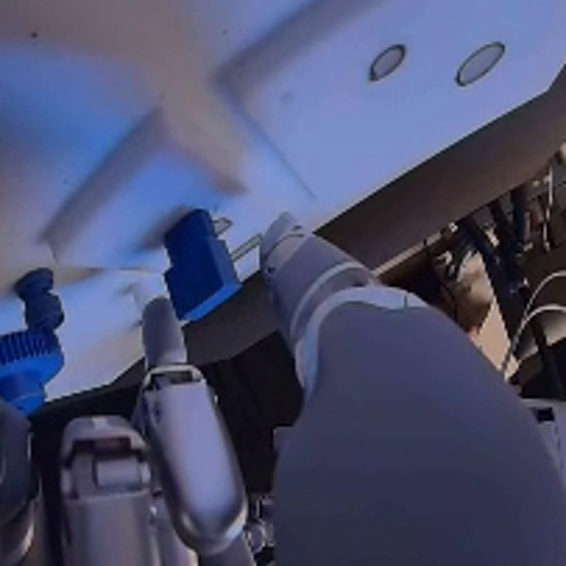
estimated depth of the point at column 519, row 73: 0.153 metres.
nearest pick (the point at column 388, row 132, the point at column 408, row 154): The point at column 388, row 132.
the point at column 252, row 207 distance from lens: 0.152 metres.
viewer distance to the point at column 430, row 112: 0.148 metres.
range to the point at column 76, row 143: 0.083 metres.
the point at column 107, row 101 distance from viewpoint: 0.079 metres.
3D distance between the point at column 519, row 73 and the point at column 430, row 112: 0.056 metres.
